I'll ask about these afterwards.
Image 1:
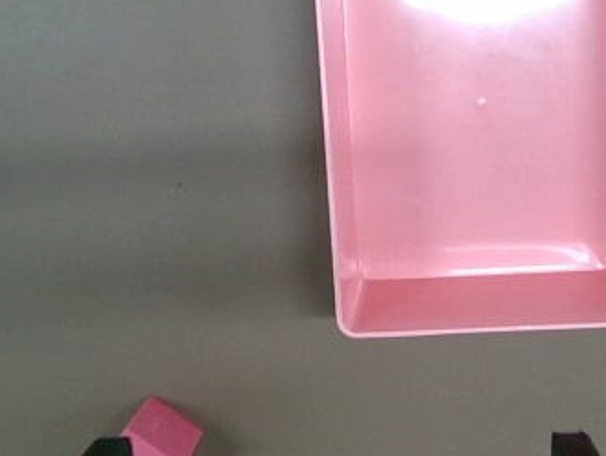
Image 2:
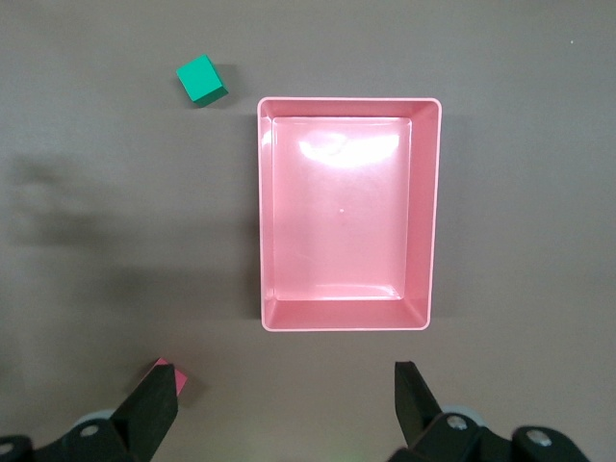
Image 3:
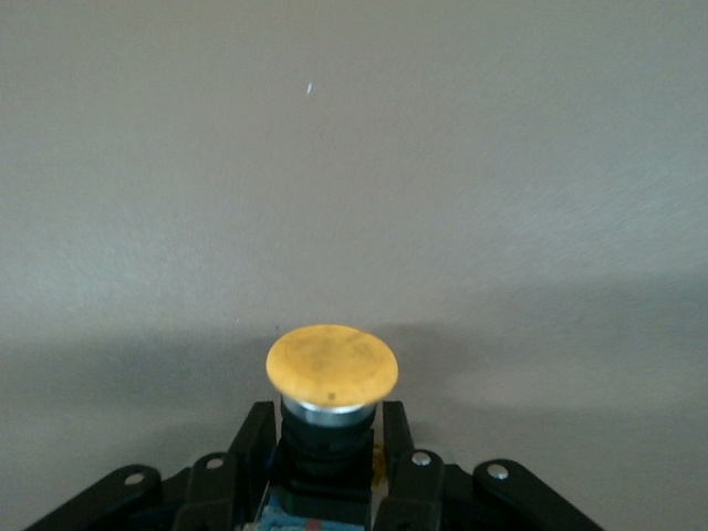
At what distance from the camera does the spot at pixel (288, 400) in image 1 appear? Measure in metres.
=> Roughly 0.668 m from the viewpoint.
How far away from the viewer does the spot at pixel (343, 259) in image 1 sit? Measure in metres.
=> The depth is 0.561 m.
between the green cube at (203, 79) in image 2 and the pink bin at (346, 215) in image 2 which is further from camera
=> The pink bin, by depth.
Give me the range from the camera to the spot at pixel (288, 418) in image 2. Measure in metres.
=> Maybe 0.668 m.
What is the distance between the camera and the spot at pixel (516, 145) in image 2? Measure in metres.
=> Close to 0.589 m.
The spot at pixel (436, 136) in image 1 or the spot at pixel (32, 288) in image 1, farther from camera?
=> Probably the spot at pixel (32, 288) in image 1.
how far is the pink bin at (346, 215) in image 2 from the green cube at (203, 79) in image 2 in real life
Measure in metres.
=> I get 0.293 m.
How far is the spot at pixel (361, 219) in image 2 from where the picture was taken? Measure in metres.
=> 0.606 m from the camera.
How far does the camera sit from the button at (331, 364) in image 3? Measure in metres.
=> Close to 0.128 m.
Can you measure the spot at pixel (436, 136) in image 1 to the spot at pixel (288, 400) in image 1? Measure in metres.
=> Somewhere around 0.278 m.
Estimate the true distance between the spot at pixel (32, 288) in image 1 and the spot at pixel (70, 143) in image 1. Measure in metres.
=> ~0.140 m
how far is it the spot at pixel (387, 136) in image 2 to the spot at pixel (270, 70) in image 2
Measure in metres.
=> My estimate is 0.205 m.
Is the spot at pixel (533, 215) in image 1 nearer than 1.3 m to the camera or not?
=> Yep
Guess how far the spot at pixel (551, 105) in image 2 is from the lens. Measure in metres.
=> Its depth is about 0.579 m.
